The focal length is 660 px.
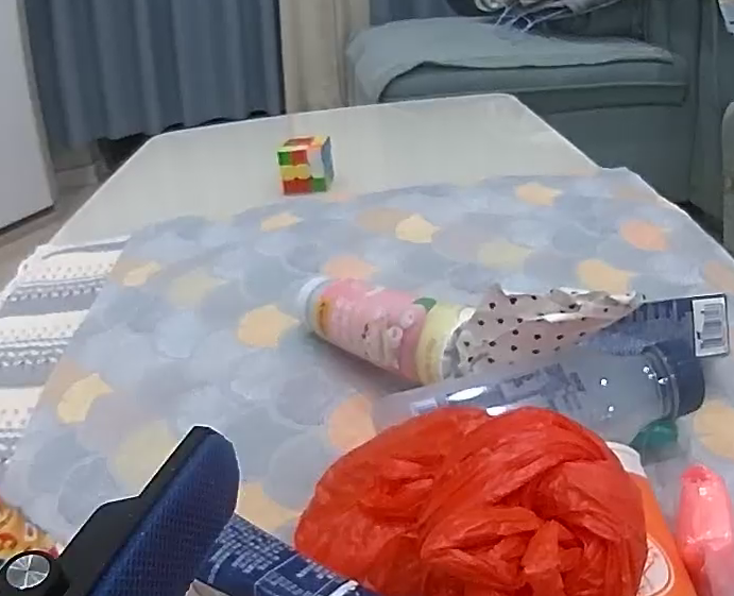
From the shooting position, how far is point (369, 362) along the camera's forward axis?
43.7 cm

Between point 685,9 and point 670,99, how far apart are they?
0.223 meters

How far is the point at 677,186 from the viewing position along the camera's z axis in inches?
56.44

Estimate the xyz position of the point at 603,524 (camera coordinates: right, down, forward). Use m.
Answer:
(0.072, 0.073, 0.190)

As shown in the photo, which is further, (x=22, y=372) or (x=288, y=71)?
(x=288, y=71)

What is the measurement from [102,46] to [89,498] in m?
2.157

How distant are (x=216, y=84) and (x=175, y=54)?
18.7cm

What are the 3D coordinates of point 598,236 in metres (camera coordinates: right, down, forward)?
(0.207, -0.055, 0.562)

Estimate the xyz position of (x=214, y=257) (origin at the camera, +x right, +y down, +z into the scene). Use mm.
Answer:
(-145, -36, 606)

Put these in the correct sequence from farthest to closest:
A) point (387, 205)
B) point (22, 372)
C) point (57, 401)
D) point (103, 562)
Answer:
point (387, 205) → point (22, 372) → point (57, 401) → point (103, 562)

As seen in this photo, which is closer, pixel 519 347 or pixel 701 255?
pixel 519 347

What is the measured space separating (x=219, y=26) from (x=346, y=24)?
0.461m

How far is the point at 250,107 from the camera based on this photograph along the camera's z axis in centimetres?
227.2

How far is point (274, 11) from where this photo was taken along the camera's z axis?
2.134 meters

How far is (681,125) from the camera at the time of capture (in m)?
1.342

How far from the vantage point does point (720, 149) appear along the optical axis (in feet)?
4.117

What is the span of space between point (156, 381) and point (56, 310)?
0.658 feet

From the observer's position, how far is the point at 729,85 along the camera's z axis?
1.155m

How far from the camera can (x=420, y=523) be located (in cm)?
21.6

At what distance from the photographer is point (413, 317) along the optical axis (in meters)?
0.358

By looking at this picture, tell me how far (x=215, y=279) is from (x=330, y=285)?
0.161 metres

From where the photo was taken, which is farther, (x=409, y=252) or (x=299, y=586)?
(x=409, y=252)

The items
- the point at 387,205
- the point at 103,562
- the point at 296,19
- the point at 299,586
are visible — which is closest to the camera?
the point at 103,562
